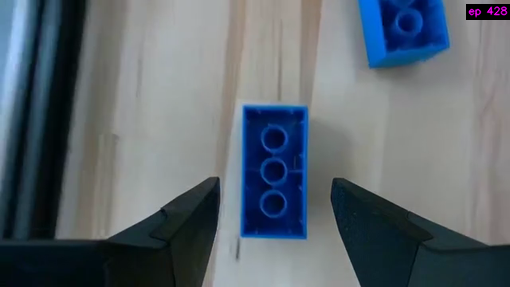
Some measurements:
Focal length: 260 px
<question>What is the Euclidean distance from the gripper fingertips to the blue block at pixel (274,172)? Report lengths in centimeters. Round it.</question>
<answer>2</answer>
